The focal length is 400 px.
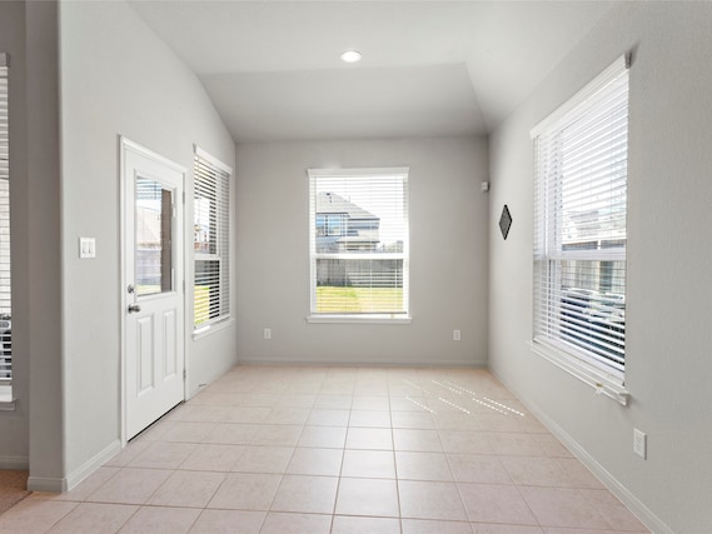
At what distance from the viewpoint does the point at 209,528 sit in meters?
1.91

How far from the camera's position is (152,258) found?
10.2ft

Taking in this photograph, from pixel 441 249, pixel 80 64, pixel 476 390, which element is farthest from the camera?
pixel 441 249

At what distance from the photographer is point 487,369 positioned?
463 cm

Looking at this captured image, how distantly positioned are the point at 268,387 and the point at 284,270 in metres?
1.41

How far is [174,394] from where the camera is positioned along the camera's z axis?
3.41 m

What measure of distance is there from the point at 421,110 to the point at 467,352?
2744 mm

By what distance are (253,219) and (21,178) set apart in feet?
8.44

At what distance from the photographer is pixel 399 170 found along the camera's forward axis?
186 inches

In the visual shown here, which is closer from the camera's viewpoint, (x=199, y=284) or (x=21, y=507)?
(x=21, y=507)

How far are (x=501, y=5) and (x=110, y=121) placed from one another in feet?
8.97

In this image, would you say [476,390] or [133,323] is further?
[476,390]

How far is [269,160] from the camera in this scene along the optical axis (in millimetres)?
4801

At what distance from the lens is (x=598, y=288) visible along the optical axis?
248 centimetres

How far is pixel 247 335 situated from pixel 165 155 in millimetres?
2385

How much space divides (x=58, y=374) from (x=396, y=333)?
131 inches

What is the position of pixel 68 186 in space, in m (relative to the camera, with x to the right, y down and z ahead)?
(-1.58, -0.44, 2.21)

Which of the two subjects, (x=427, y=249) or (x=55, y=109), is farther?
(x=427, y=249)

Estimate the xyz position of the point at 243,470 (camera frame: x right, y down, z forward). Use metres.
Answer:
(-0.68, 1.23, 2.42)

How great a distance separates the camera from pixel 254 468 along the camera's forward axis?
2452 millimetres

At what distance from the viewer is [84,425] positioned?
2.34m

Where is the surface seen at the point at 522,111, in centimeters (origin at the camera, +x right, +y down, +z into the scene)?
(147, -137, 359)

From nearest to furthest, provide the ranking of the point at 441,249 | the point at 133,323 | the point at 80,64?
1. the point at 80,64
2. the point at 133,323
3. the point at 441,249
